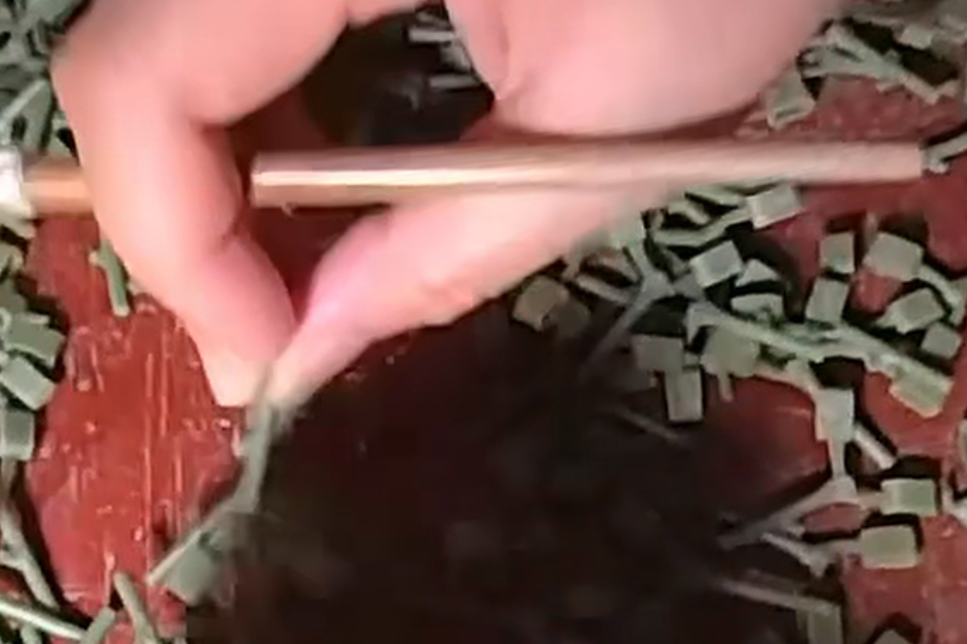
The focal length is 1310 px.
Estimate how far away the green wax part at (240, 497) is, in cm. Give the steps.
Opposite edges: (293, 401), (174, 599)
True span ≈ 3.7 cm
Span in pixels = √((293 − 174)² + (599 − 401)²) = 231 px
Distance from the camera = focal length × true span / span in pixels = 1310 × 3.7 / 231 = 21.0 cm
